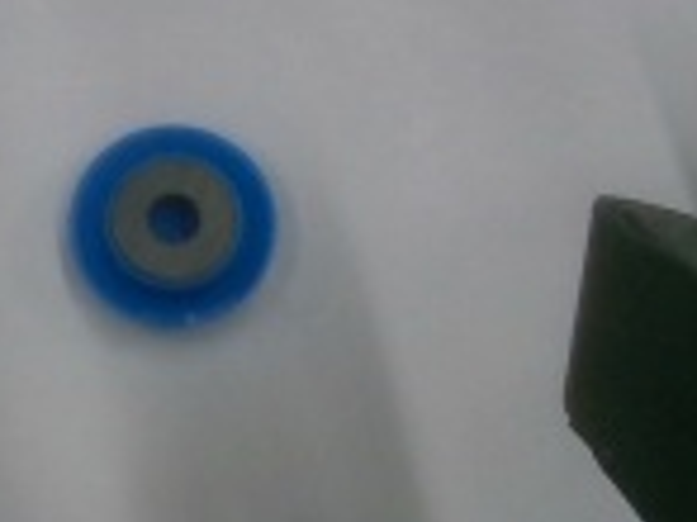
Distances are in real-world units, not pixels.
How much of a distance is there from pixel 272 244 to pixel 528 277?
0.04 m

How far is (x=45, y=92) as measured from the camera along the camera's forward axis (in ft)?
0.49

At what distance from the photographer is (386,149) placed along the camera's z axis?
0.16 m

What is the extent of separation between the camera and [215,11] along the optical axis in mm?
158

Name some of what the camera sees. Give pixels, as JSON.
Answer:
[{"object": "blue ring", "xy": [168, 230]}]

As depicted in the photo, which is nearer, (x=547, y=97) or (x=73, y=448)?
(x=73, y=448)

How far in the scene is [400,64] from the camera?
0.16m

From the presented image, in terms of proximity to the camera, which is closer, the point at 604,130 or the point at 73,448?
the point at 73,448

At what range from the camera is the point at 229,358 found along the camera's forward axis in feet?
0.48

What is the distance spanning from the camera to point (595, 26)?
0.17m

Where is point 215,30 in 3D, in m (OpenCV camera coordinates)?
(-0.020, -0.036, 0.157)

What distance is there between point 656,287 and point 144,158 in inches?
3.05

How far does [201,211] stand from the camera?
0.472 feet

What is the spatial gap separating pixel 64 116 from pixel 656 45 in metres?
0.09

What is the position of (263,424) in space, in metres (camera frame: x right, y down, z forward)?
(-0.012, 0.022, 0.144)

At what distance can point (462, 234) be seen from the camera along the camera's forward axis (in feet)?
0.51
